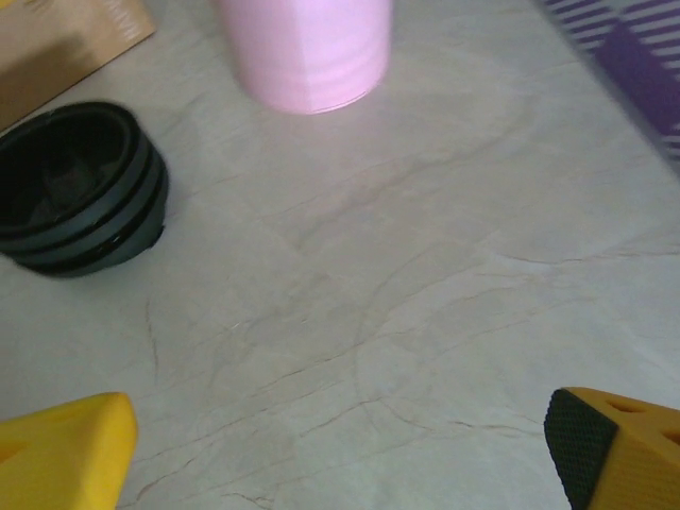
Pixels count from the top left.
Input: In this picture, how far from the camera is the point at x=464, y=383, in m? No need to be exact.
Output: Estimated at 0.19 meters.
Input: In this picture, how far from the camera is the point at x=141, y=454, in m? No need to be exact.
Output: Its depth is about 0.18 meters.
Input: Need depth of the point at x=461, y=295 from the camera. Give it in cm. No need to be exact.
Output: 21 centimeters from the camera.
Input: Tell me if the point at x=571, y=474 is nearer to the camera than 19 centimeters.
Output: yes
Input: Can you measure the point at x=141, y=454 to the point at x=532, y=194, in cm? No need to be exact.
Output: About 23 centimeters apart.
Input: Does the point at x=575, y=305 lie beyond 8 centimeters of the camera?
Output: yes
